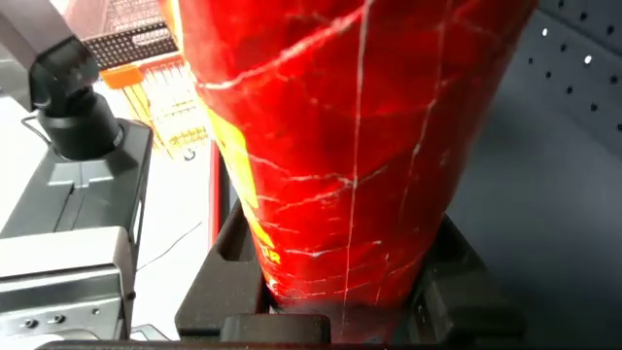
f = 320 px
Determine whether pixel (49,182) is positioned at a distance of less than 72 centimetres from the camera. yep
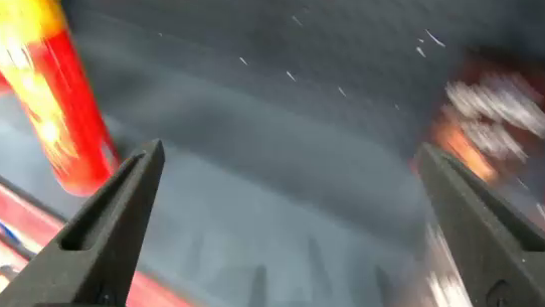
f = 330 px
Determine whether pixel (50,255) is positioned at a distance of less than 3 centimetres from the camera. nope
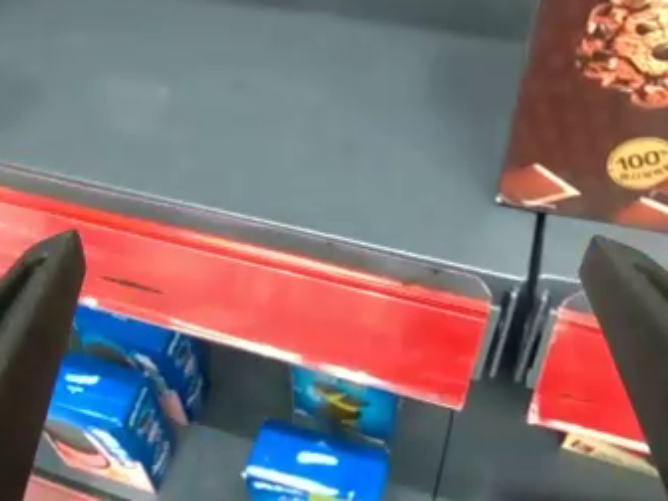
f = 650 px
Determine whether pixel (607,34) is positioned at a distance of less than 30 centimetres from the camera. yep
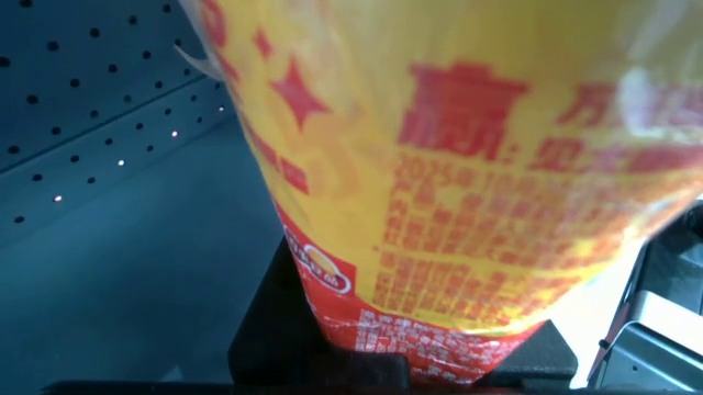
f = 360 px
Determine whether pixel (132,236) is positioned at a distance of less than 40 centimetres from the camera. yep
